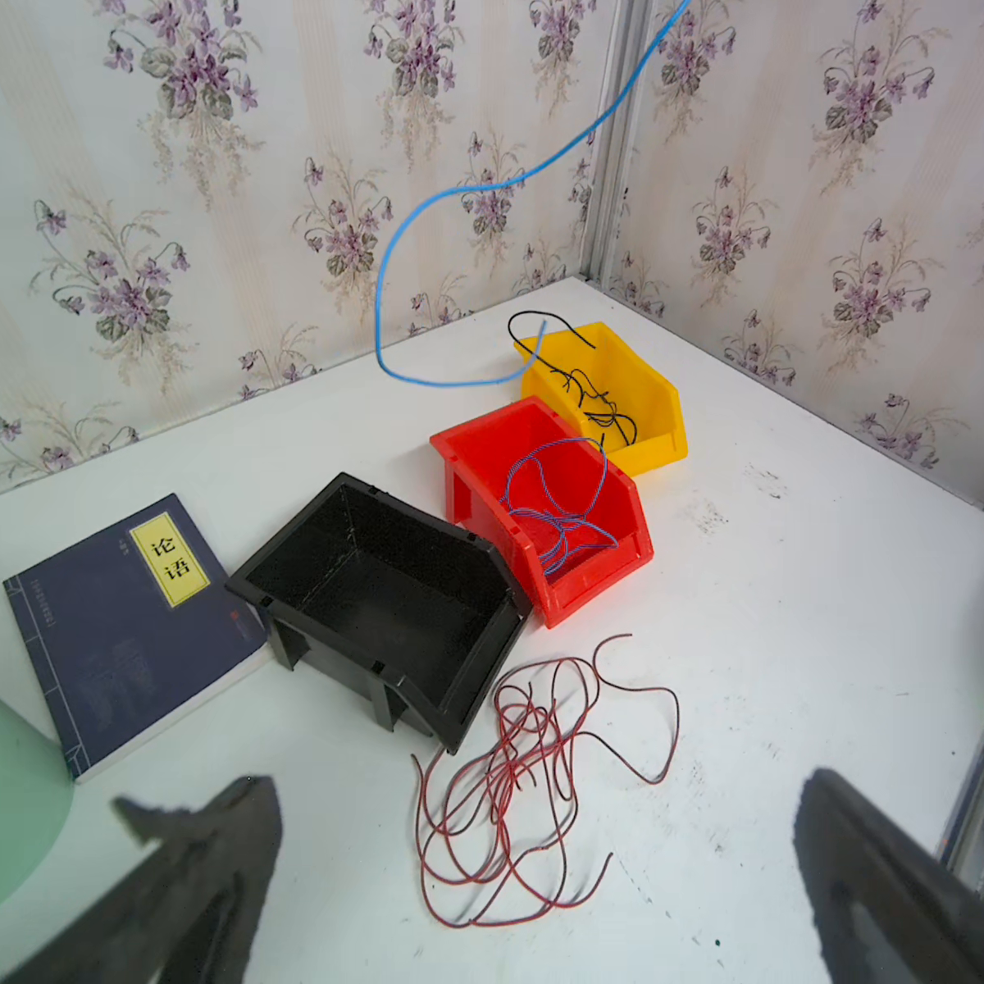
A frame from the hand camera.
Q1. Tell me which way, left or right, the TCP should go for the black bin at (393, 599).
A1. Left

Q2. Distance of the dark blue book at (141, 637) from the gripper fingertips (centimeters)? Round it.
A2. 43 cm

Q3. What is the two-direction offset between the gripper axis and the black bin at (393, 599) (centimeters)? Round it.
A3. Left 12 cm, then down 20 cm

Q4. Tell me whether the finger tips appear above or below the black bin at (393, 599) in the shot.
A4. Below

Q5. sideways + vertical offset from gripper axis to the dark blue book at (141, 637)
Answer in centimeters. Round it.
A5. Left 29 cm, then down 19 cm

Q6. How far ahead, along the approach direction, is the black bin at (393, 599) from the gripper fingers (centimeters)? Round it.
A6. 31 cm

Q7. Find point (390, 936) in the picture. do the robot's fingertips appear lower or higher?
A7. Higher

